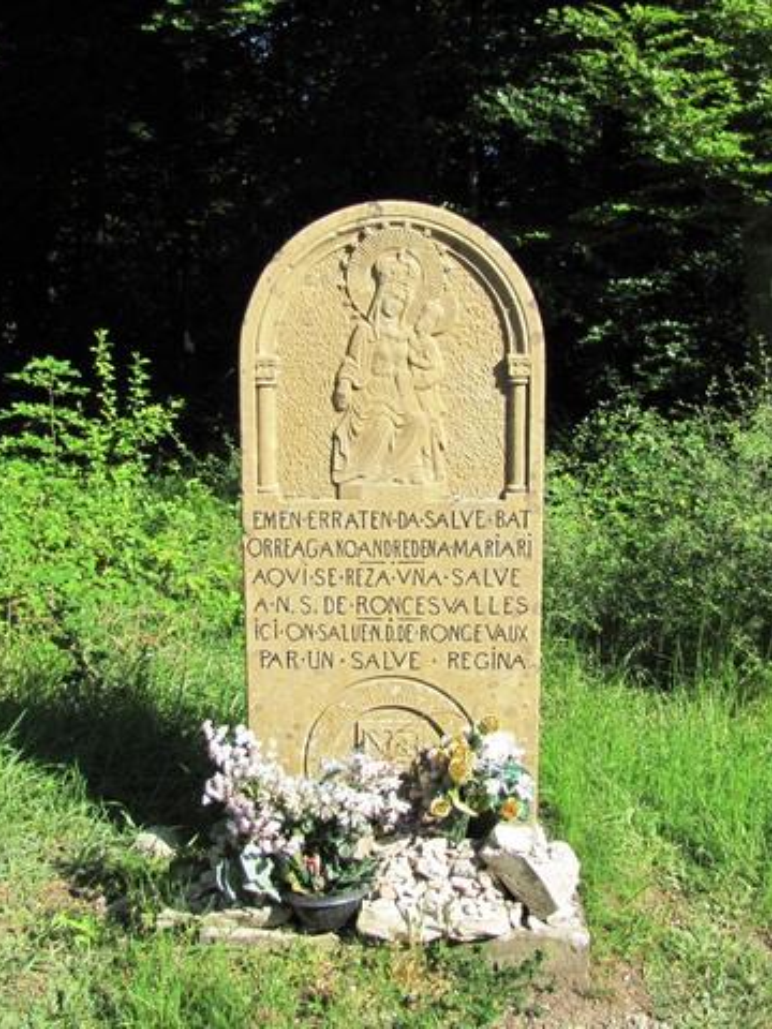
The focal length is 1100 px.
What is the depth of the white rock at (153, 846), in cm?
342.4
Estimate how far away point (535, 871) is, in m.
3.061
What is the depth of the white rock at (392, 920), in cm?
298.8
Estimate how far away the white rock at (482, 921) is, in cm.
295.3
